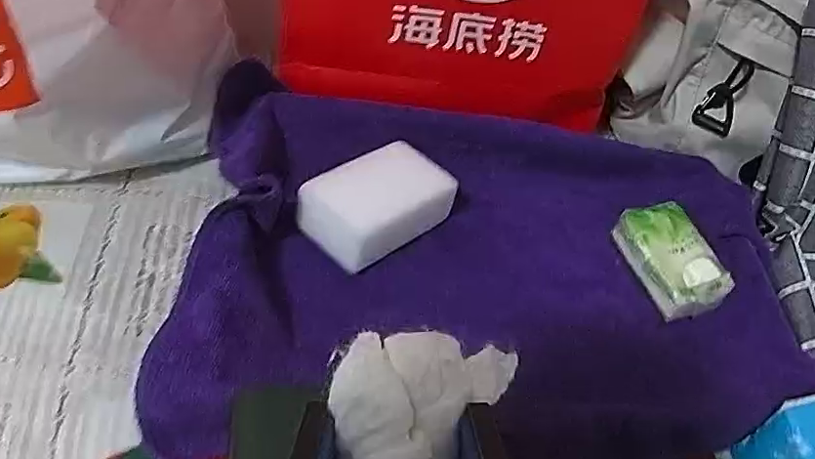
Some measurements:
1. Using the camera axes x right, y down, z forward, what are the x, y, z coordinates of the white sponge in inches?
(-0.4, -1.3, 12.5)
